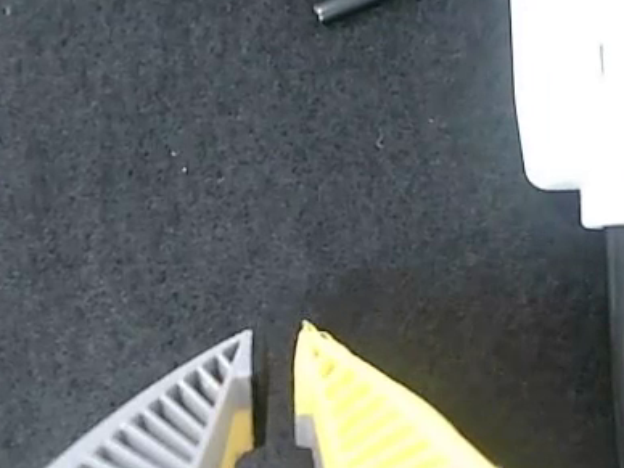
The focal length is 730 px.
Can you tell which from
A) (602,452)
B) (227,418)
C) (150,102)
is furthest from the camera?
(150,102)

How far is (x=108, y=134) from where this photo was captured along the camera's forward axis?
0.152 metres

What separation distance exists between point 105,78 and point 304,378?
0.080 metres

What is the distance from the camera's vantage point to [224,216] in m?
0.146

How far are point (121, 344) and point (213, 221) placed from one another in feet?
0.102

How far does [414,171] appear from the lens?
0.466 ft

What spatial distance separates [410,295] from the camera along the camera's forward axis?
0.457ft

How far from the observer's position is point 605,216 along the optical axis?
123 millimetres

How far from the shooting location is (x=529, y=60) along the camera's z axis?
0.126 meters

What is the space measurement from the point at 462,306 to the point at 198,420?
0.057 meters

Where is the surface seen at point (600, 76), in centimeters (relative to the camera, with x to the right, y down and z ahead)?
(4.5, -2.5, 11.7)

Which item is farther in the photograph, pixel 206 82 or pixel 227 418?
pixel 206 82

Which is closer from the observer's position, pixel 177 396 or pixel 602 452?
pixel 177 396

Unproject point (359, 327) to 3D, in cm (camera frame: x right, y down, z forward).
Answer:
(0.9, 1.8, 14.0)

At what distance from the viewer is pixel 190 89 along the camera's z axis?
151mm

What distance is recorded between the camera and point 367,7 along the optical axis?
14.7cm

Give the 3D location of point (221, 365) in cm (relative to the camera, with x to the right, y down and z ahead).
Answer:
(-1.4, 2.1, 11.3)

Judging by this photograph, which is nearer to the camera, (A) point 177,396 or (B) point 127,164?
(A) point 177,396

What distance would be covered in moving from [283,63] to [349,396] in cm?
7.1

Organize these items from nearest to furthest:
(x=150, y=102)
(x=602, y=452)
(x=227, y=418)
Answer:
(x=227, y=418)
(x=602, y=452)
(x=150, y=102)

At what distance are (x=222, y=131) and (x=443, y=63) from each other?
4.6 centimetres

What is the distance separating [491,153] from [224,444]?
74mm

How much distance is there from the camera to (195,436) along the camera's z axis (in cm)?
10.0
